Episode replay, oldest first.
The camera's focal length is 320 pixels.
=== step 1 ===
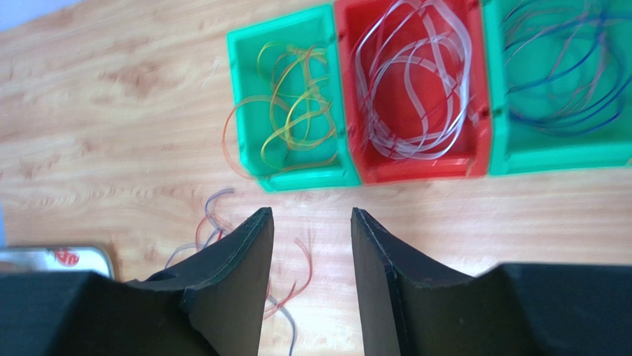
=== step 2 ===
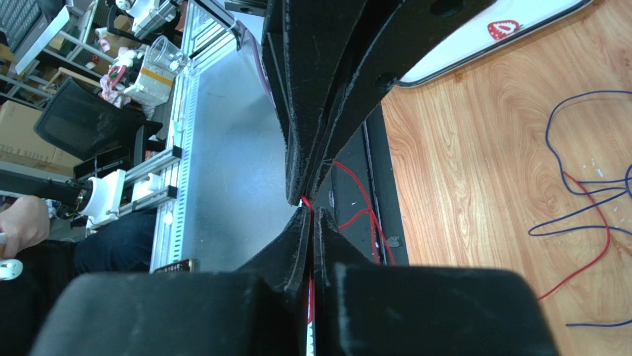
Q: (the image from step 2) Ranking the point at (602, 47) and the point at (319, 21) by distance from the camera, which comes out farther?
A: The point at (602, 47)
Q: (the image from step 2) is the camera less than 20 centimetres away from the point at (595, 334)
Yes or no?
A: No
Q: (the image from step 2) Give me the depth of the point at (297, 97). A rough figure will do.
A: 11 centimetres
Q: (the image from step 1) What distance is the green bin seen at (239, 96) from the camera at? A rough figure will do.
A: 34 centimetres
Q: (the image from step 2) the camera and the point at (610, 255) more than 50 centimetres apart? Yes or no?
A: No
